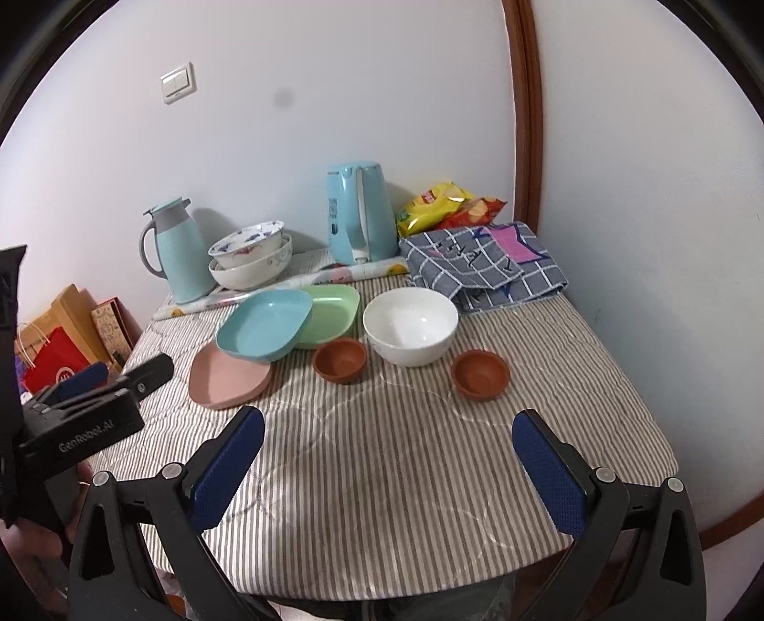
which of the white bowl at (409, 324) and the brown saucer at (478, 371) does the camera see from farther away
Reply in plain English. The white bowl is deeper.
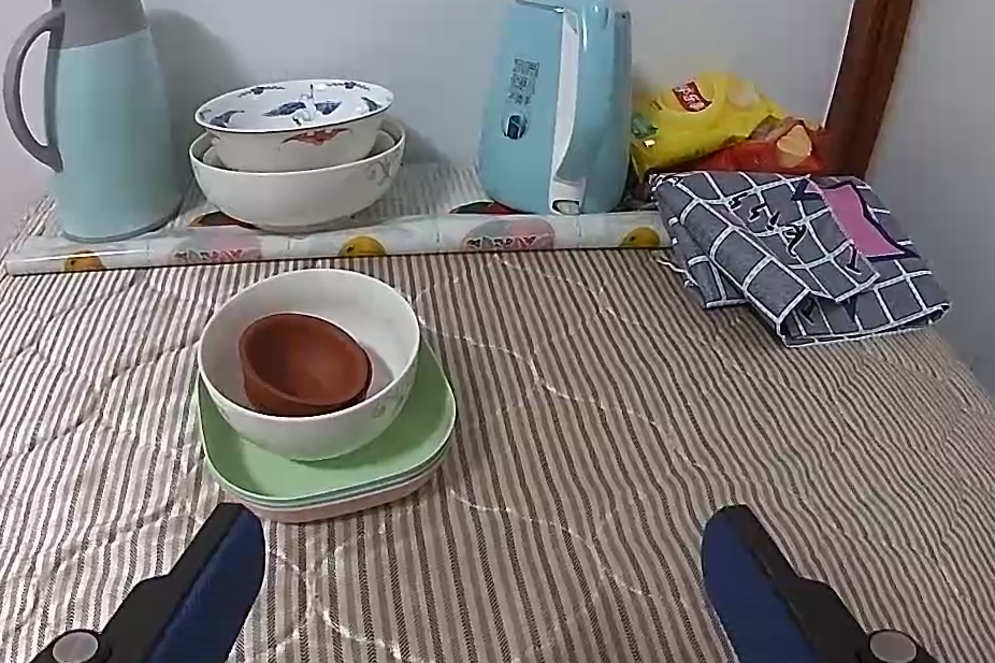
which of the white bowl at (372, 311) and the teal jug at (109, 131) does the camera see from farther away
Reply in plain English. The teal jug is deeper.
